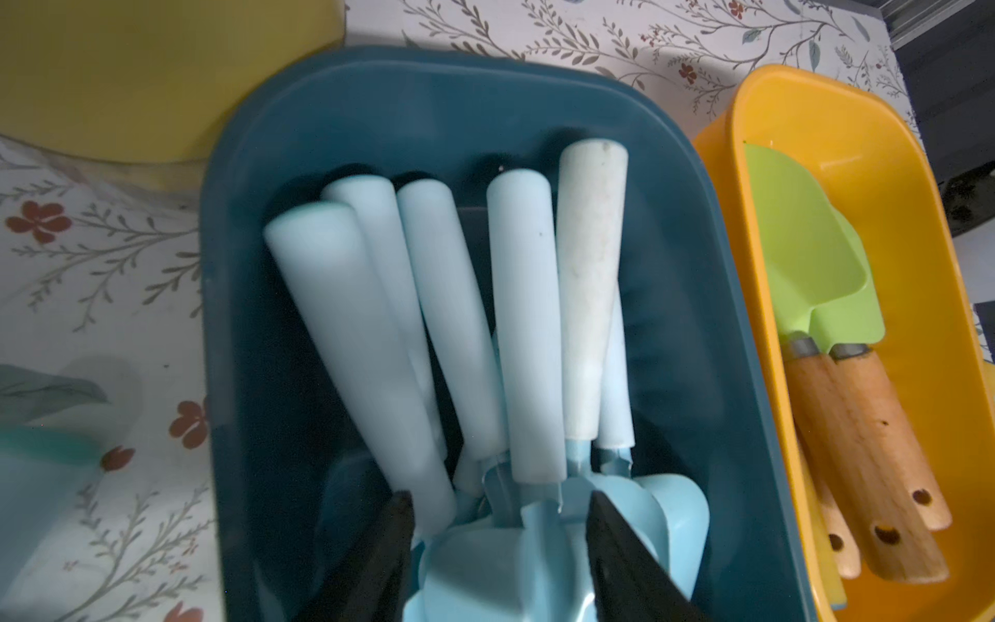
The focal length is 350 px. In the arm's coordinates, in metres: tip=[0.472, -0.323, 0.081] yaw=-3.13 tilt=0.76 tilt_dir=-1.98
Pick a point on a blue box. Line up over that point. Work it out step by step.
Blue box: at (431, 69)
Where the gripper would land: (467, 483)
Offset right in the picture: about -0.025 m
Offset up in the picture: about 0.115 m
Picture right, in the arm's axes = (cos(yaw), sin(yaw)) = (cos(-3.13), sin(-3.13)) = (-1.000, -0.012)
Picture up, in the arm's axes = (-sin(yaw), cos(yaw)) = (0.012, -1.000)
Move = offset right * picture right + offset up * picture up = -0.025 * (-1.000, -0.012) + 0.115 * (0.012, -1.000) = (0.026, -0.115) m
Goal = tip + move = (0.472, -0.323) + (0.026, -0.115) = (0.498, -0.438) m
Length of the move = sqrt(0.026^2 + (-0.115)^2) = 0.118 m
Lined up to begin with (within 0.02 m)? 0.118 >= 0.02, so no
